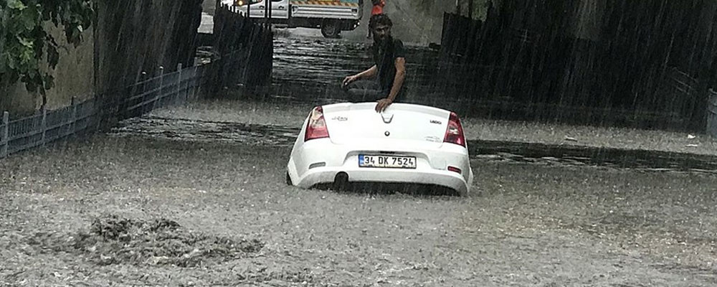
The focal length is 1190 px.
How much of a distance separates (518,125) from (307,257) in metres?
11.9

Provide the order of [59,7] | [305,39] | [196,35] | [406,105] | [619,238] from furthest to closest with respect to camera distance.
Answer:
[305,39], [196,35], [59,7], [406,105], [619,238]

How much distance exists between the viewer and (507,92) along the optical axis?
2569 cm

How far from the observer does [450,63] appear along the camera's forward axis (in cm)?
3603

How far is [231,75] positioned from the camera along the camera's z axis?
80.6 feet

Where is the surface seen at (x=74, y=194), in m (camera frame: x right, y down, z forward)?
(-2.43, 0.44, 10.16)

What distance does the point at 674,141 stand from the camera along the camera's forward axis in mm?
17828

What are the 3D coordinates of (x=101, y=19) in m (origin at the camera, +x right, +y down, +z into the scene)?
(-3.86, -1.87, 17.81)

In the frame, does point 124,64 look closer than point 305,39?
Yes

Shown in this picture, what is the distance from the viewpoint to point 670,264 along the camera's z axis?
8086mm

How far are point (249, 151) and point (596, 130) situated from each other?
22.6ft

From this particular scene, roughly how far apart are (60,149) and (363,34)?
3647 cm

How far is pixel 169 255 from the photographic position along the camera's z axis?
7613 millimetres

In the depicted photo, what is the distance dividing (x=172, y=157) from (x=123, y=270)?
6274 mm

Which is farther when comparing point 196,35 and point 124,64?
point 196,35

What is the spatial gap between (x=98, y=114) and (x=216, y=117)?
3.36m

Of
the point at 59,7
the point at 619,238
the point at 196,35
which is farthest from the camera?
the point at 196,35

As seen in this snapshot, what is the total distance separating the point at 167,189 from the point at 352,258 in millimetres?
3454

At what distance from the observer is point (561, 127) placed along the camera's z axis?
19.2m

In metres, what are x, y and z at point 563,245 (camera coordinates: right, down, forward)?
(1.50, 0.75, 8.65)

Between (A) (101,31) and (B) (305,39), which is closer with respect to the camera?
(A) (101,31)

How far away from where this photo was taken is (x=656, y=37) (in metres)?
26.3

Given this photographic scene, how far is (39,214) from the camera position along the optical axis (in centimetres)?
905
